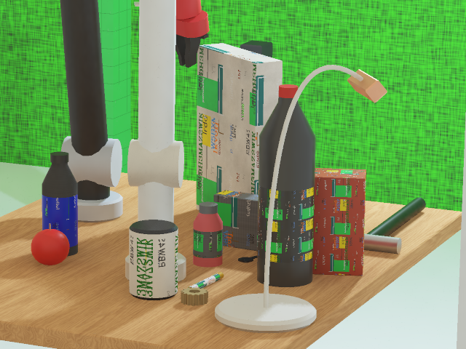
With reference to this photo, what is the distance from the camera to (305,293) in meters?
3.159

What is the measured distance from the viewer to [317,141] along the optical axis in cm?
653.3

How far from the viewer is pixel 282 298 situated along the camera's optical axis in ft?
10.070

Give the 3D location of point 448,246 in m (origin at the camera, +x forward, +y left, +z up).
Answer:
(6.018, -0.635, -0.211)

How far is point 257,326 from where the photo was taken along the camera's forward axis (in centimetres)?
295.5

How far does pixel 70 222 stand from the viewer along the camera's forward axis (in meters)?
3.339

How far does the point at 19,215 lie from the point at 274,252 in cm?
61.2

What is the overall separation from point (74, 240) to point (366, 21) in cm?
316.1

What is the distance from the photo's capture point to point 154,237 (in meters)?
3.085

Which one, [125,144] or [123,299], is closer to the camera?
[123,299]

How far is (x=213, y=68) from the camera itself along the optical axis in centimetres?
355.2

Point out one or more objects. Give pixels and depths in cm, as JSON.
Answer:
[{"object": "box", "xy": [232, 117], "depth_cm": 351.4}]

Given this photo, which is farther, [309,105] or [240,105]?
[309,105]

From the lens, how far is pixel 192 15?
11.430 ft

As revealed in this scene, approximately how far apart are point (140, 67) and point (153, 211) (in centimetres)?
22.4

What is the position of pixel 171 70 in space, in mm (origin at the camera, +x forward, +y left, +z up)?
(3145, 95, 159)

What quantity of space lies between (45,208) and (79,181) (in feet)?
0.790

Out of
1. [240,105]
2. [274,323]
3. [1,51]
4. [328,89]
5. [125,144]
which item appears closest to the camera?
[274,323]
